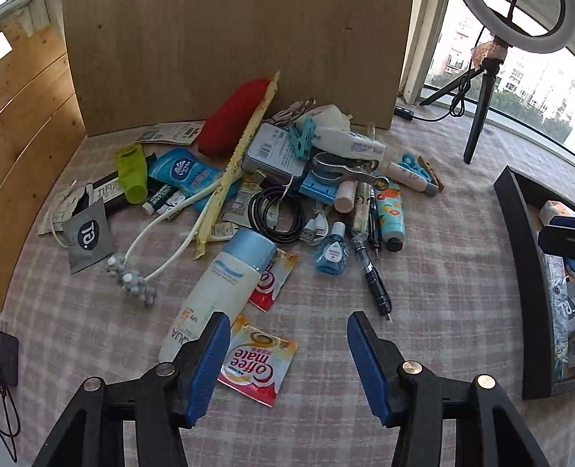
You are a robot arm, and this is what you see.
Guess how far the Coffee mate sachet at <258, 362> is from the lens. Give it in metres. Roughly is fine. 0.19 m
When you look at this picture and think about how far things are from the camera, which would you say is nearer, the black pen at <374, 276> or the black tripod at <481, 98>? the black pen
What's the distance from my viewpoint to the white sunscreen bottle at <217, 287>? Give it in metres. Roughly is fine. 0.20 m
